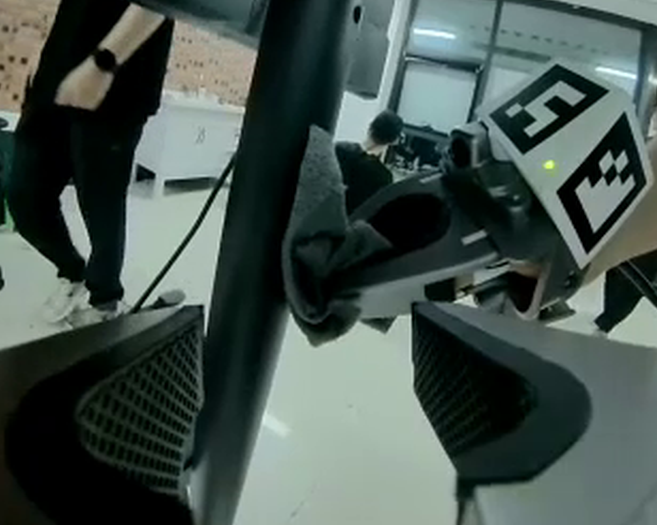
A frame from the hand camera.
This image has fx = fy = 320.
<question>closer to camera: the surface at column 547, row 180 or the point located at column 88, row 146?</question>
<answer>the surface at column 547, row 180</answer>
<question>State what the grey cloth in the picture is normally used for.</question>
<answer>Wiping and cleaning surfaces</answer>
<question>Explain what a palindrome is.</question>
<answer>A palindrome is a word or phrase that reads the same forwards and backwards.</answer>
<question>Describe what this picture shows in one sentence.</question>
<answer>A gripper's two jaws are on either side of a dark pole while another gripper holds a grey cloth against it, with people in the room behind.</answer>
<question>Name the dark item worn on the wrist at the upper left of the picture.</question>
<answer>A wristwatch</answer>
